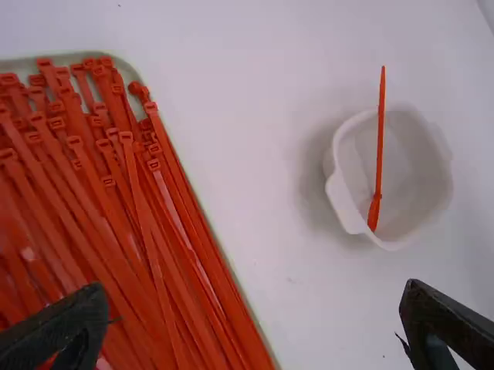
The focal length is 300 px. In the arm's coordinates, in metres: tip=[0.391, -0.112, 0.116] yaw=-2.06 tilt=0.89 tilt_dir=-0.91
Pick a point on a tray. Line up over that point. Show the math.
Tray: at (133, 73)
Where the gripper would land: (165, 294)
Offset right in the image ≈ -0.042 m
Offset up in the image ≈ 0.169 m
Image right, in the arm's axes = (cos(yaw), sin(yaw)) = (cos(-2.06), sin(-2.06)) = (-0.470, -0.883)
Image up, in the arm's axes = (-sin(yaw), cos(yaw)) = (0.883, -0.470)
Move = offset right · image right + offset up · image up = -0.042 · (-0.470, -0.883) + 0.169 · (0.883, -0.470) = (0.169, -0.042) m
Target = tip + move = (0.391, -0.112) + (0.169, -0.042) = (0.560, -0.154) m
Distance to move = √(0.169² + (-0.042)²) = 0.174 m
Already lined up (within 0.02 m)? 0.174 ≥ 0.02, so no
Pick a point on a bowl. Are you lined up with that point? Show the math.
Bowl: at (336, 166)
Where the gripper would land: (165, 294)
Offset right in the image ≈ 0.143 m
Offset up in the image ≈ 0.115 m
Image right, in the arm's axes = (cos(yaw), sin(yaw)) = (cos(-2.06), sin(-2.06)) = (-0.470, -0.883)
Image up, in the arm's axes = (-sin(yaw), cos(yaw)) = (0.883, -0.470)
Move = offset right · image right + offset up · image up = 0.143 · (-0.470, -0.883) + 0.115 · (0.883, -0.470) = (0.034, -0.180) m
Target = tip + move = (0.391, -0.112) + (0.034, -0.180) = (0.425, -0.292) m
Distance to move = √(0.034² + (-0.180)²) = 0.183 m
Lined up (within 0.02 m)? 0.183 ≥ 0.02, so no
